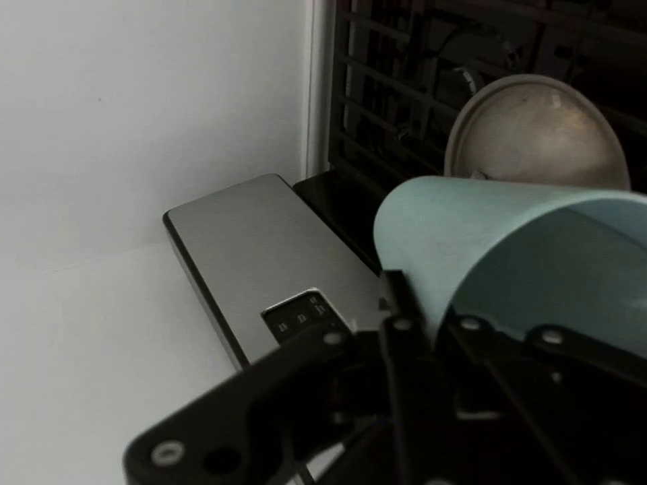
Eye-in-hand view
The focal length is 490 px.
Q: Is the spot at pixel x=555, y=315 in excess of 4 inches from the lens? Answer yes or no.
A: Yes
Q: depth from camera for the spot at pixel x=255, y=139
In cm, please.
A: 79.4 centimetres
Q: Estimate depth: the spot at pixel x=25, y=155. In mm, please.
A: 615 millimetres
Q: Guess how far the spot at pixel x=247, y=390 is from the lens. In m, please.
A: 0.100 metres
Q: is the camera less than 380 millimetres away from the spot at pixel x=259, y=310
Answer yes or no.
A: No
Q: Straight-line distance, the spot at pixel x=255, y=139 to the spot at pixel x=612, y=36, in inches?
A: 21.0 inches
